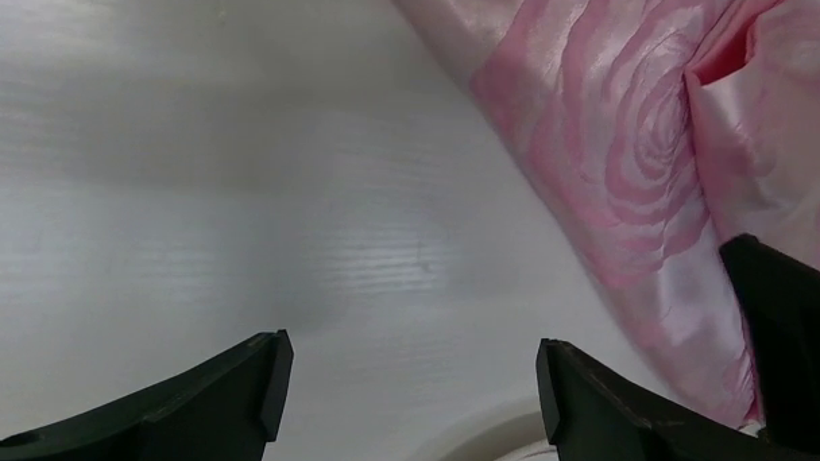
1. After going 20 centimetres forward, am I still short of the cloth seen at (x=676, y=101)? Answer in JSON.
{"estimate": false}
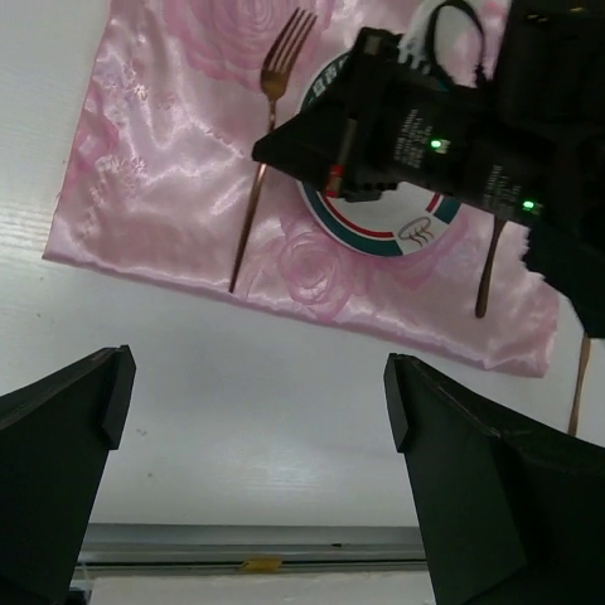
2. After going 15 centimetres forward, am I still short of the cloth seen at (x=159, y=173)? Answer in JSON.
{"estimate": true}
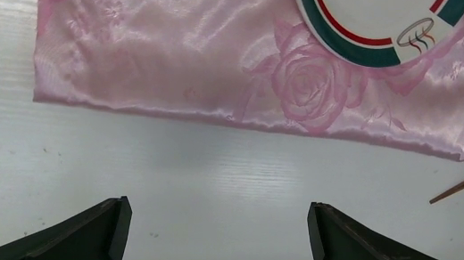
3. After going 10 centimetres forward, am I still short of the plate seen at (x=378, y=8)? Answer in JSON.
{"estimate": true}
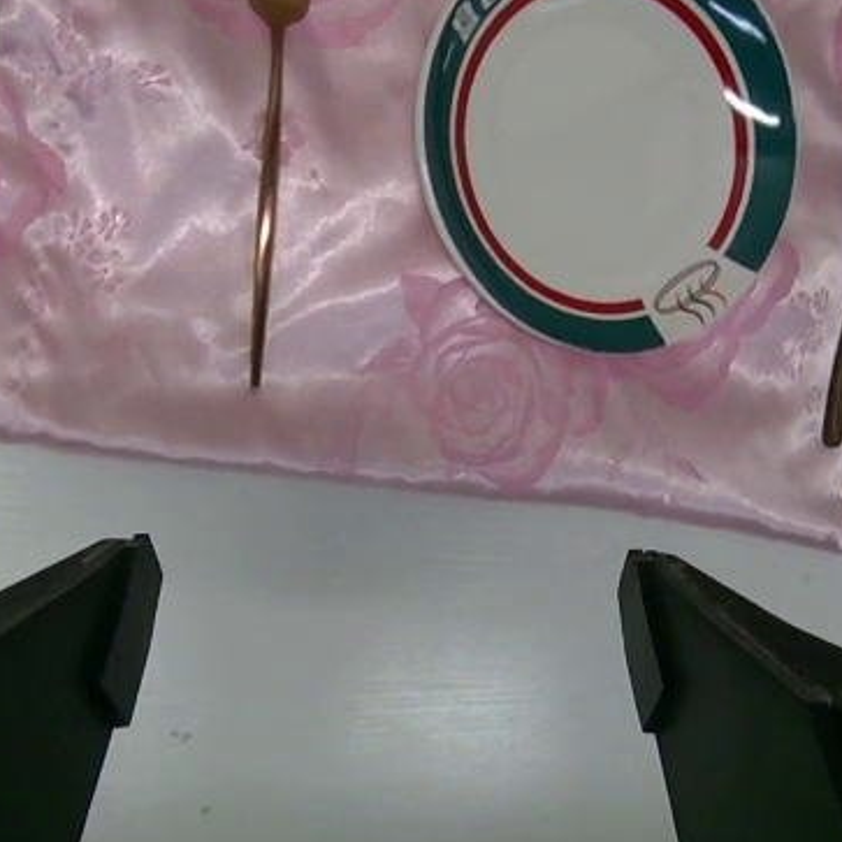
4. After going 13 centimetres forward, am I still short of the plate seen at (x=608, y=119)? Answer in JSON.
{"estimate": true}
